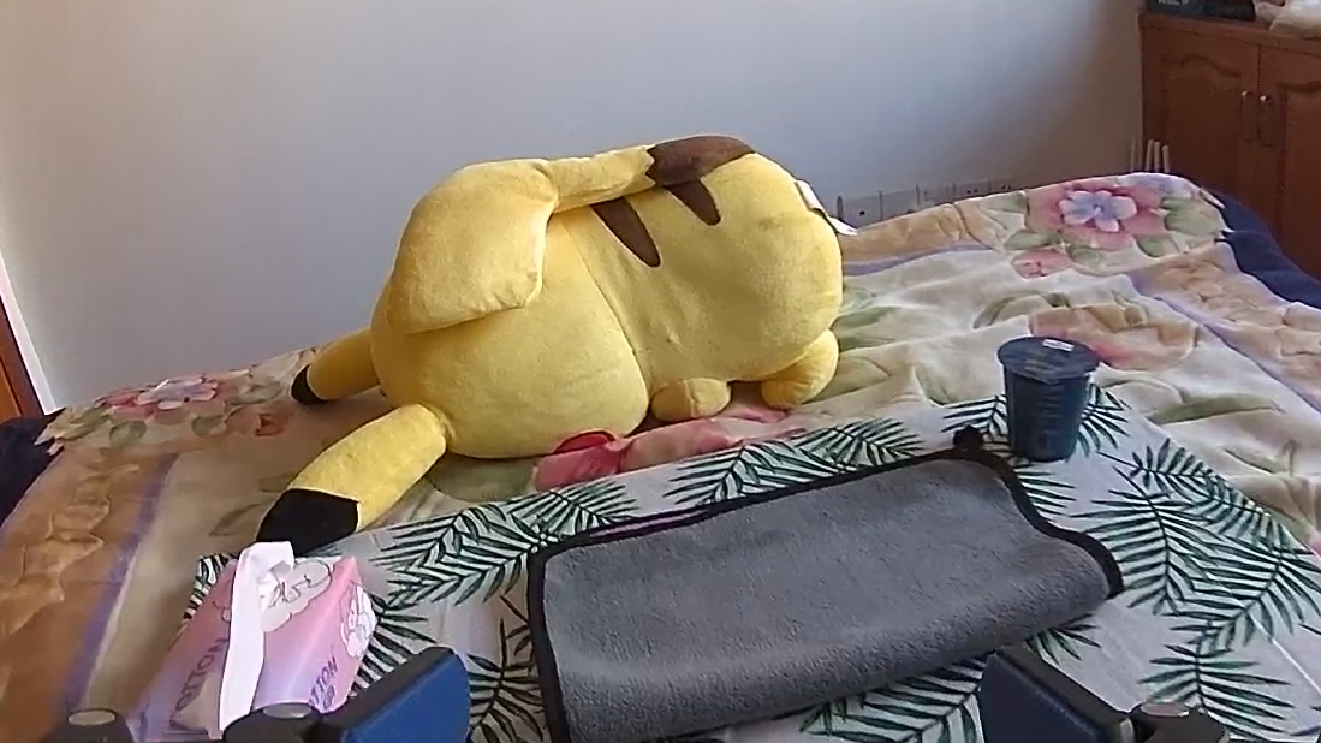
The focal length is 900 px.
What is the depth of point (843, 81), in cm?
158.3
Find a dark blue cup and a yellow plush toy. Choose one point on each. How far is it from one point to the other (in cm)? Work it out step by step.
Dark blue cup: pixel (1046, 370), depth ≈ 53.2 cm
Yellow plush toy: pixel (578, 293), depth ≈ 64.2 cm
Offset across the image ≈ 31.4 cm
Depth offset = 64.2 − 53.2 = 11.0 cm
Total distance = √(offset across the image² + depth offset²) = √(31.4² + 11.0²) = 33.3 cm
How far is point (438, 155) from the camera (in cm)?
149.2
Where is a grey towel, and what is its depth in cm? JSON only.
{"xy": [798, 598], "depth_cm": 45.0}
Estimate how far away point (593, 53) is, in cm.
146.9
